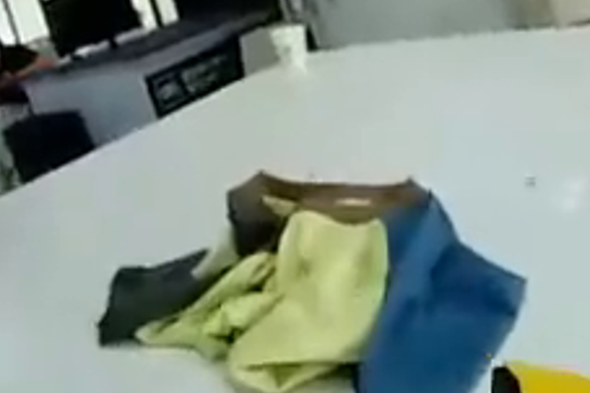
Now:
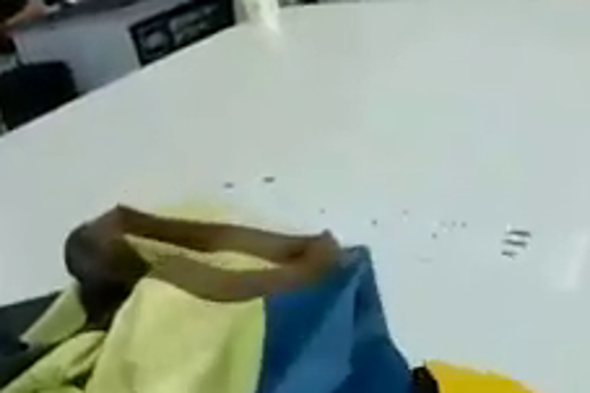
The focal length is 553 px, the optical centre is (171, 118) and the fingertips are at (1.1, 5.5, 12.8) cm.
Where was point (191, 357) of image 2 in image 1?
[348, 248]
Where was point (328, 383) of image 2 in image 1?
[431, 259]
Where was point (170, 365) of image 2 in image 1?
[336, 254]
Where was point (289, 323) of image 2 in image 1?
[398, 231]
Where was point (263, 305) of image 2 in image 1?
[380, 222]
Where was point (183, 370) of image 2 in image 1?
[346, 255]
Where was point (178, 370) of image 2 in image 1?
[342, 256]
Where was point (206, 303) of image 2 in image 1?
[342, 224]
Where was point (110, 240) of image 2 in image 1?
[257, 198]
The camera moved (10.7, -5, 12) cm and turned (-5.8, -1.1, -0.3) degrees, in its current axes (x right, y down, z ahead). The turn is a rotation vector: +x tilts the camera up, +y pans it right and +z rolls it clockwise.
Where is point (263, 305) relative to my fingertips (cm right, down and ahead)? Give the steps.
In image 1: (380, 222)
Lens distortion: noticeable, but triangulation still works here
Corrected for the turn = (380, 222) rotated by (5.8, 1.1, 0.3) degrees = (389, 167)
Shift in y = 167 - 305 = -138 px
Pixels from centre = 167 - 118 = 49 px
Depth = (focal length * move down - pixels from centre * move ahead) / shift = (553 * (-5) - 49 * 12) / (-138) = (-2765 - 588) / (-138) = -3353 / (-138) = 24.3 cm
Right of the camera ≈ 4.3 cm
Down from the camera ≈ 8.7 cm
From the fingertips = (right, down, depth) - fingertips = (4.3, 8.7, 24.3) - (1.1, 5.5, 12.8) = (3.2, 3.2, 11.5) cm
Between the fingers? no
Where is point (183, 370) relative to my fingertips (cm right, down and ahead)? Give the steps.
In image 1: (346, 255)
Lens distortion: noticeable, but triangulation still works here
Corrected for the turn = (346, 255) rotated by (5.8, 1.1, 0.3) degrees = (354, 198)
Shift in y = 198 - 370 = -172 px
Pixels from centre = 198 - 118 = 80 px
Depth = (focal length * move down - pixels from centre * move ahead) / shift = (553 * (-5) - 80 * 12) / (-172) = (-2765 - 960) / (-172) = -3725 / (-172) = 21.7 cm
Right of the camera ≈ 0.5 cm
Down from the camera ≈ 10.7 cm
From the fingertips = (right, down, depth) - fingertips = (0.5, 10.7, 21.7) - (1.1, 5.5, 12.8) = (-0.6, 5.2, 8.9) cm
Between the fingers? no
